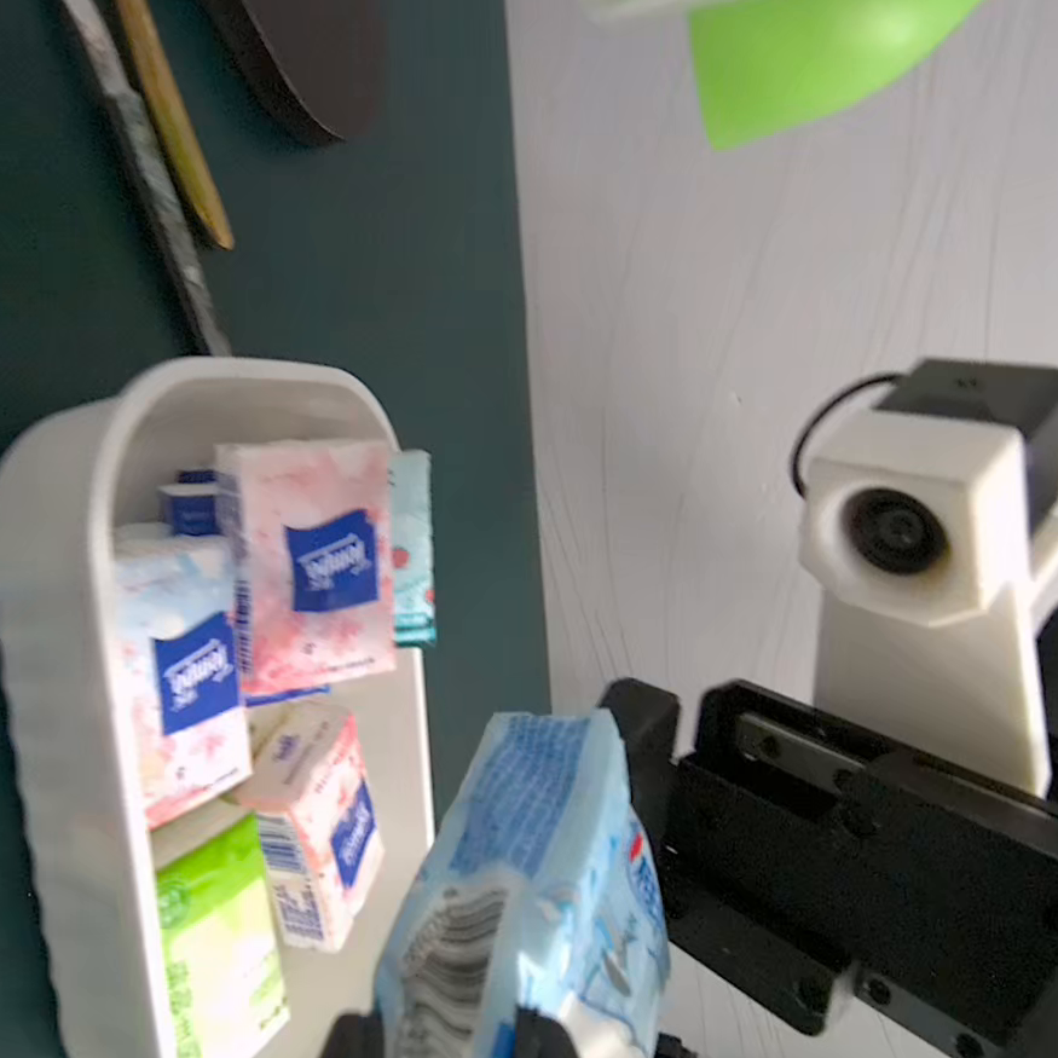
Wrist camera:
Input: To pick up the pink pack @ <307, 495>, how wide is it across?
Output: 4.9cm
Input: Give the depth of the pink pack @ <307, 495> relative to the camera.
Output: 24.8cm
Input: I'd like the real length of the pink pack @ <307, 495>, please.
Output: 7.2cm
